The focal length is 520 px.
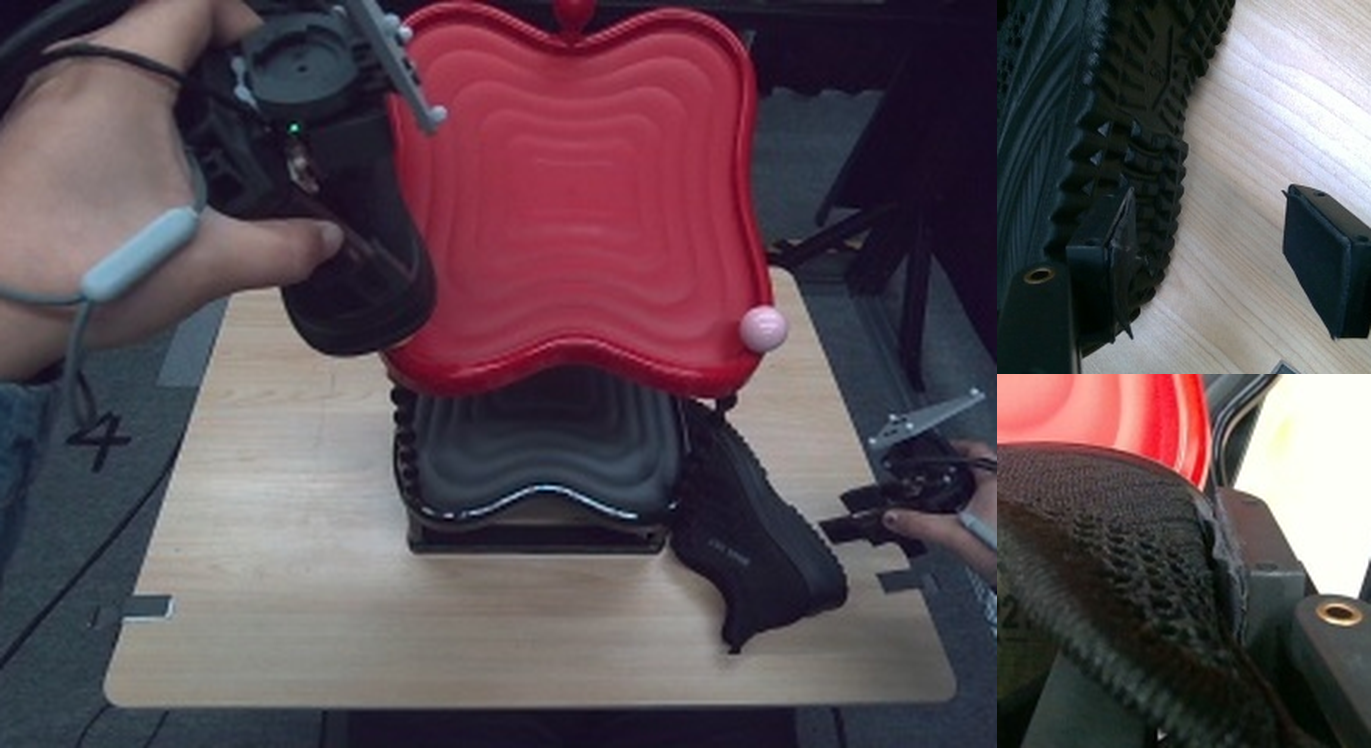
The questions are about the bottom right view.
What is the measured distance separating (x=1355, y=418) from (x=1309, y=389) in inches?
2.12

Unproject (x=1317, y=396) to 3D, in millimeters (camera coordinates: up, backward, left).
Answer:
(166, -526, -134)

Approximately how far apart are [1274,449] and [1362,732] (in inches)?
19.40

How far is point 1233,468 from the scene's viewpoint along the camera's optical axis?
50.9 cm

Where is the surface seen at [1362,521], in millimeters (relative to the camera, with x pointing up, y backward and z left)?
(39, -515, -174)

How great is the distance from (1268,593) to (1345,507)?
460mm

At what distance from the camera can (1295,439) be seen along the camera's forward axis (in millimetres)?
527

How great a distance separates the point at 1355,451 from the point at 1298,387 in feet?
0.29

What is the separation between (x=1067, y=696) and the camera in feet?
0.22

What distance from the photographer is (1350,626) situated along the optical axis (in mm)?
79

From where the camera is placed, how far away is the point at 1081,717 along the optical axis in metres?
0.06

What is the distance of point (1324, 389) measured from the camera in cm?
52.6

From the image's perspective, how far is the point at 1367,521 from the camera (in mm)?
514

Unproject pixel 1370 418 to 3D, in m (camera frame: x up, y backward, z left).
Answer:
(0.142, -0.519, -0.184)

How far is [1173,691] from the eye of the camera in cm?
6.4

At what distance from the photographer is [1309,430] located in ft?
1.73
